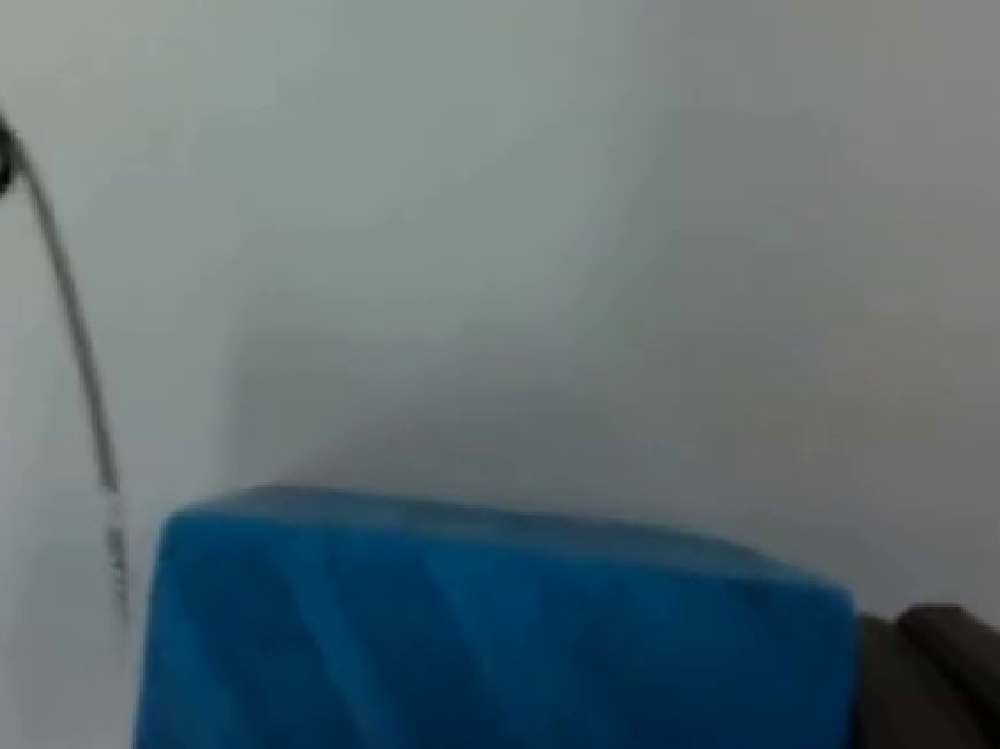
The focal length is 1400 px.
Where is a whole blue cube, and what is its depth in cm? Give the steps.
Position in the image: (382, 672)
Opposite edges: (145, 666), (851, 666)
Size in pixels = 851 − 145 = 706 px
Real size ≈ 4.9 cm
Depth = focal length × real size ÷ size in pixels = 1400 × 4.9 ÷ 706 = 9.7 cm
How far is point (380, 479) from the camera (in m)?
0.151
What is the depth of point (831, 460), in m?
0.147
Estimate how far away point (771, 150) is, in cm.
15.0
